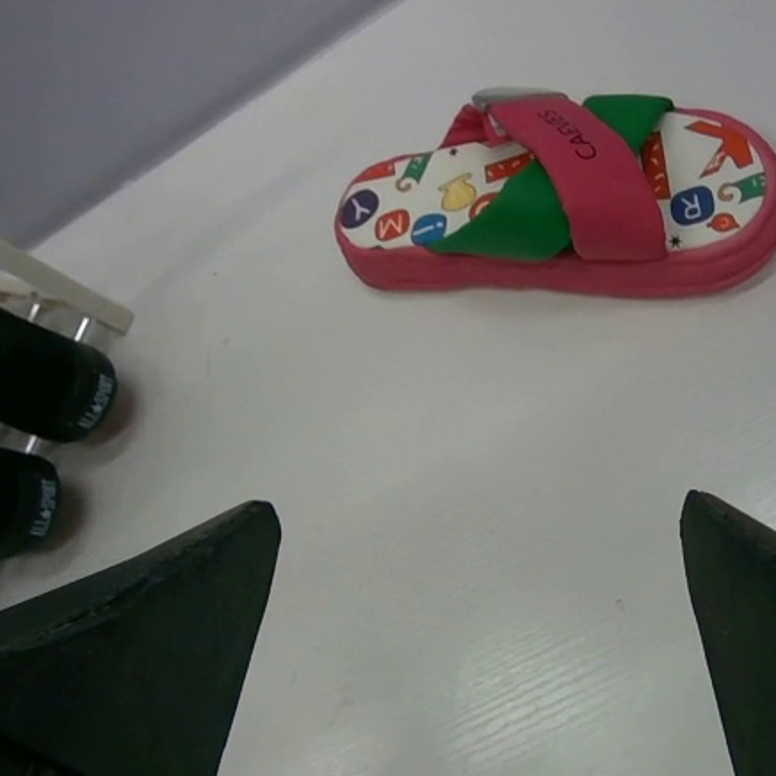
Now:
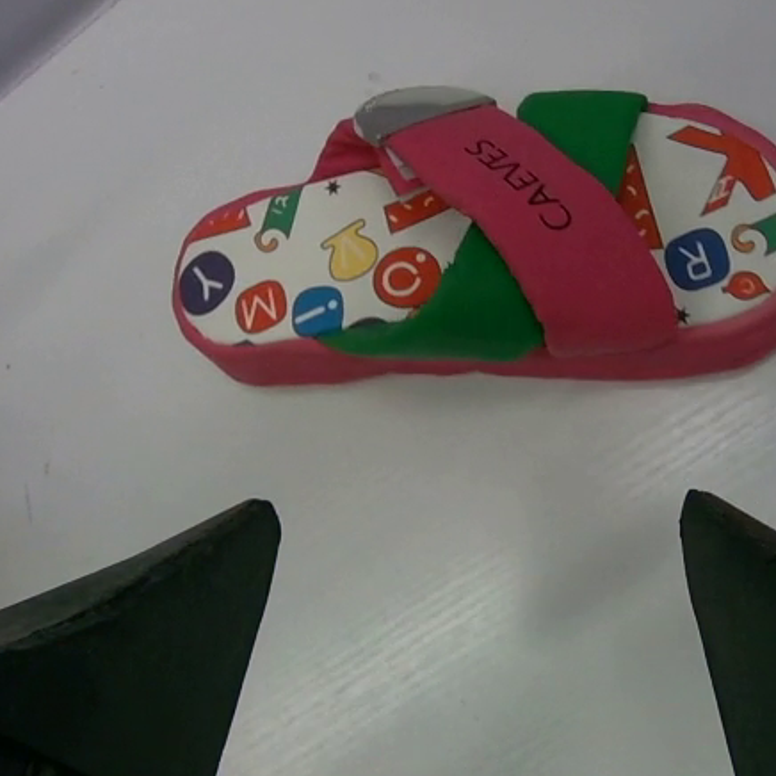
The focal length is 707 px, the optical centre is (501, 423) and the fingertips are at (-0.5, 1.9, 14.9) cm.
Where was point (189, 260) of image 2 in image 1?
[350, 195]
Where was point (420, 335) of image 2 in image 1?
[488, 231]
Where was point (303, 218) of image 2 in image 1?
[430, 171]
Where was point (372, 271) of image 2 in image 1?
[470, 205]
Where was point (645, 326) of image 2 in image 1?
[643, 241]
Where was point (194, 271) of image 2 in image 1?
[353, 201]
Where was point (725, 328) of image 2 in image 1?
[705, 252]
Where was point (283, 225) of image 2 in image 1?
[416, 175]
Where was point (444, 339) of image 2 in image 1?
[504, 237]
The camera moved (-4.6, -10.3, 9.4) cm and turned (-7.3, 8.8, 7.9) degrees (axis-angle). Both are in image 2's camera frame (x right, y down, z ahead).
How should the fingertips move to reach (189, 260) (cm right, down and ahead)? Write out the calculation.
Match in image 1: (350, 195)
Lens distortion: small
With the camera's turn undone = (350, 195) rotated by (7.3, -8.8, -7.9) degrees = (180, 110)
Shift in y = 110 − 260 = -150 px
Pixels from centre = 110 − 423 = -313 px
Depth = (focal length × move down − pixels from centre × move ahead) ÷ shift = (707 × (-10.3) − (-313) × 9.4) ÷ (-150) = (-7282.1 − (-2942.2)) ÷ (-150) = -4339.9 ÷ (-150) = 28.9 cm
Right of the camera ≈ -12.9 cm
Down from the camera ≈ -6.7 cm
Offset = (right, down, depth) − fingertips = (-12.9, -6.7, 28.9) − (-0.5, 1.9, 14.9) = (-12.4, -8.6, 14.0) cm
Would closing now pinch that exact spot? no
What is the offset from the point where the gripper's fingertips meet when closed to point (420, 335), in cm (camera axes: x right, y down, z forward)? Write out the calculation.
Match in image 1: (488, 231)
Lens distortion: small
With the camera's turn undone = (488, 231) rotated by (7.3, -8.8, -7.9) degrees = (341, 138)
Shift in y = 138 − 335 = -197 px
Pixels from centre = 138 − 423 = -285 px
Depth = (focal length × move down − pixels from centre × move ahead) ÷ shift = (707 × (-10.3) − (-285) × 9.4) ÷ (-197) = (-7282.1 − (-2679)) ÷ (-197) = -4603.1 ÷ (-197) = 23.4 cm
Right of the camera = (x − centre x) × depth ÷ focal length = (420 − 501) × 23.4 ÷ 707 = -2.7 cm
Down from the camera = (y − centre y) × depth ÷ focal length = (335 − 423) × 23.4 ÷ 707 = -2.9 cm
Offset = (right, down, depth) − fingertips = (-2.7, -2.9, 23.4) − (-0.5, 1.9, 14.9) = (-2.2, -4.8, 8.5) cm
Would closing now pinch that exact spot? no
